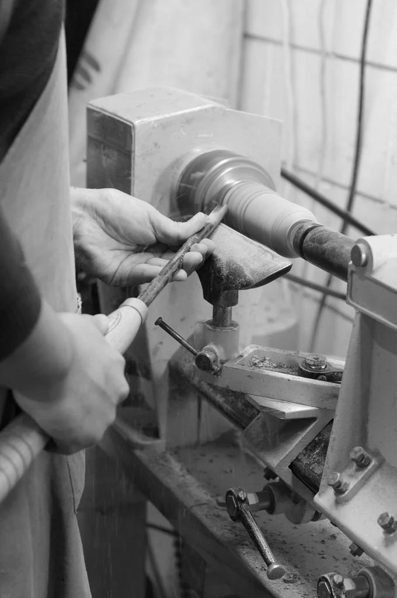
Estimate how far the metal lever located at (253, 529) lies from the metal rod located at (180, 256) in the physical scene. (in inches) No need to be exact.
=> Somewhere around 13 inches.
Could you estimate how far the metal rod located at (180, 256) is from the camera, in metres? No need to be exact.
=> It's roughly 1.26 metres from the lens.
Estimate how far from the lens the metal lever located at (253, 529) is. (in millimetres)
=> Looks like 1215 millimetres.
